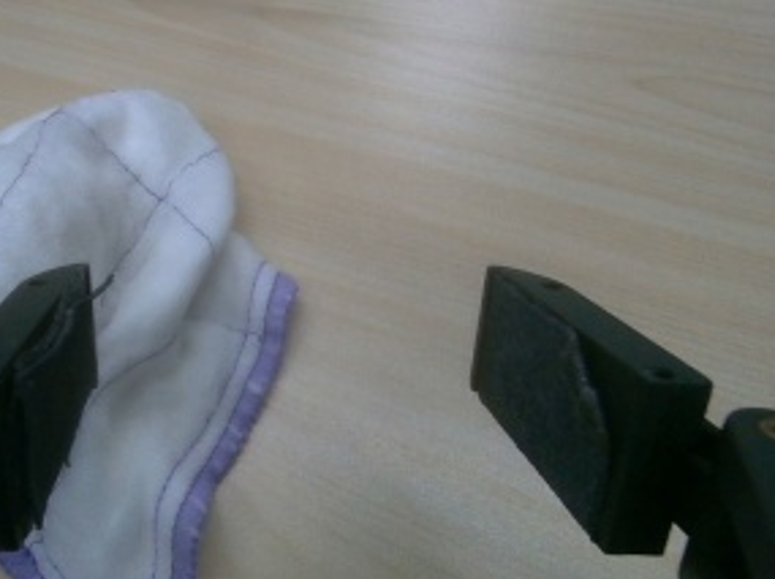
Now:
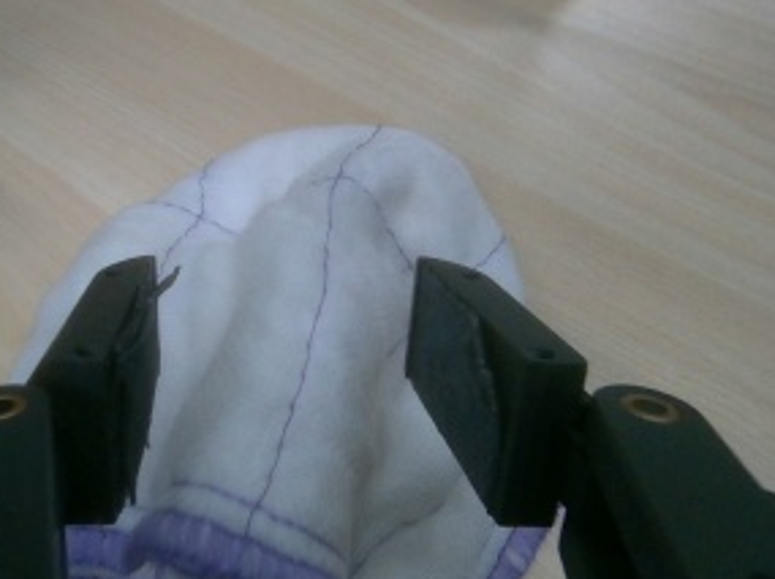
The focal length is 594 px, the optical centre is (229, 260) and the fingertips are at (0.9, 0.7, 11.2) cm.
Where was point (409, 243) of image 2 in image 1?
[128, 158]
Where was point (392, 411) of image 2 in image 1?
[117, 275]
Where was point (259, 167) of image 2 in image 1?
[12, 134]
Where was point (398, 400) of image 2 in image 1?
[123, 259]
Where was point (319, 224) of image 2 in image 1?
[29, 142]
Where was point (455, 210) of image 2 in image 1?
[165, 130]
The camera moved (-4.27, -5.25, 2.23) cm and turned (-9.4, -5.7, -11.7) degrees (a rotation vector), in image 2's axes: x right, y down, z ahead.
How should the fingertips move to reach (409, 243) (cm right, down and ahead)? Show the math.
Same point in image 1: (128, 158)
Lens distortion: small
Corrected for the turn = (128, 158) rotated by (9.4, 5.7, 11.7) degrees = (218, 43)
Disparity in y = 43 - 243 = -200 px
Pixels from centre = 43 - 260 = -217 px
Depth = (focal length · move down - pixels from centre · move ahead) / disparity = (594 · (-5.25) - (-217) · 2.23) / (-200) = (-3118.5 - (-483.91)) / (-200) = -2634.59 / (-200) = 13.2 cm
Right of the camera = (x - centre x) · depth / focal length = (409 - 229) · 13.2 / 594 = 4.0 cm
Down from the camera = (y - centre y) · depth / focal length = (243 - 260) · 13.2 / 594 = -0.4 cm
From the fingertips = (right, down, depth) - fingertips = (4.0, -0.4, 13.2) - (0.9, 0.7, 11.2) = (3.1, -1.1, 2.0) cm
Between the fingers? no
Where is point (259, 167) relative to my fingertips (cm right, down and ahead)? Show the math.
Same point in image 1: (12, 134)
Lens distortion: small
Corrected for the turn = (12, 134) rotated by (9.4, 5.7, 11.7) degrees = (107, -4)
Disparity in y = -4 - 167 = -171 px
Pixels from centre = -4 - 260 = -264 px
Depth = (focal length · move down - pixels from centre · move ahead) / disparity = (594 · (-5.25) - (-264) · 2.23) / (-171) = (-3118.5 - (-588.72)) / (-171) = -2529.78 / (-171) = 14.8 cm
Right of the camera = (x - centre x) · depth / focal length = (259 - 229) · 14.8 / 594 = 0.7 cm
Down from the camera = (y - centre y) · depth / focal length = (167 - 260) · 14.8 / 594 = -2.3 cm
From the fingertips = (right, down, depth) - fingertips = (0.7, -2.3, 14.8) - (0.9, 0.7, 11.2) = (-0.2, -3.0, 3.6) cm
Between the fingers? no
